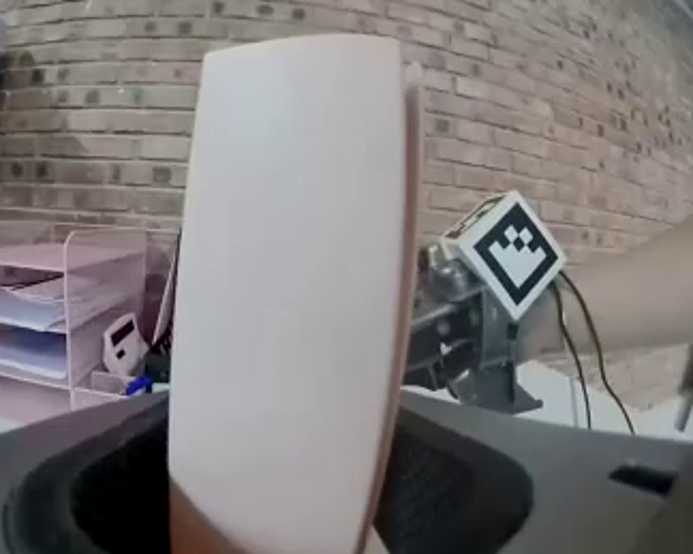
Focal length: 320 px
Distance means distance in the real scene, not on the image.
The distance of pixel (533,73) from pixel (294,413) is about 1.124 m.
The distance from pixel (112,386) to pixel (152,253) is 0.313 m.
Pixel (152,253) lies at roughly 0.589 m from the camera.
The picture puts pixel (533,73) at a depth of 0.813 m.
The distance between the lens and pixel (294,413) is 0.057 m.
